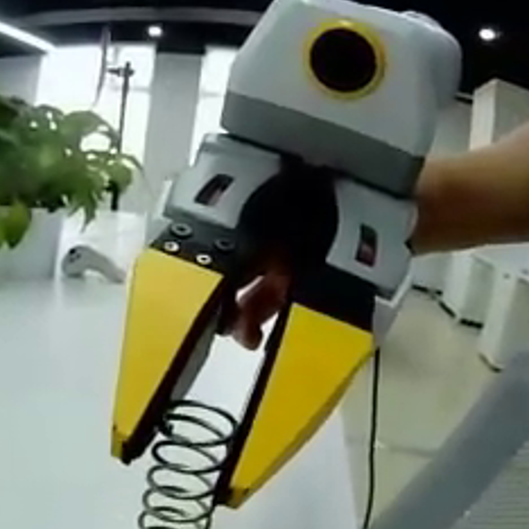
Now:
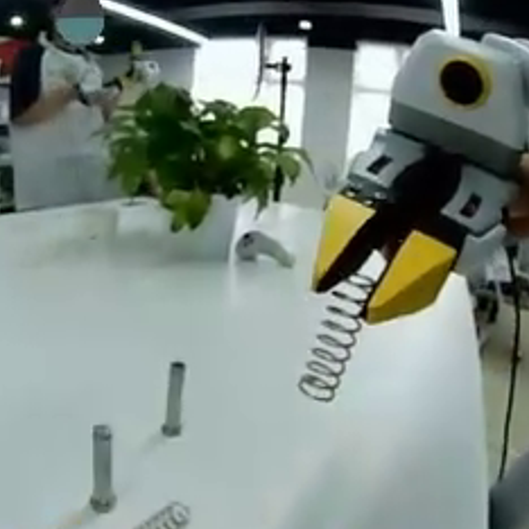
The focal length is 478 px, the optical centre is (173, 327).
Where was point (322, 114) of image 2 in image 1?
[166, 122]
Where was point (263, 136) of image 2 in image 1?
[89, 143]
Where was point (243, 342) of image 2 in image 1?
[59, 379]
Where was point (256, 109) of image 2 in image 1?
[83, 114]
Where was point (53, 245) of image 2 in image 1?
out of view
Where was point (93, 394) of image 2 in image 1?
out of view
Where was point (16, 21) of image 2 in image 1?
out of view
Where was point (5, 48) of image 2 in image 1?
out of view
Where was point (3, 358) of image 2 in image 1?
out of view
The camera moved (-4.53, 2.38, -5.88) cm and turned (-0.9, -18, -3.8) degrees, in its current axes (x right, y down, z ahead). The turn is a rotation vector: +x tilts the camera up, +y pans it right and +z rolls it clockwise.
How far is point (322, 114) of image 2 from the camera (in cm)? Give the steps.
In image 1: (166, 122)
Lens distortion: too large to triangulate
Estimated depth ~ 489.3 cm
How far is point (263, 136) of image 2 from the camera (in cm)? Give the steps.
In image 1: (89, 143)
Lens distortion: too large to triangulate
Estimated depth ~ 84.1 cm
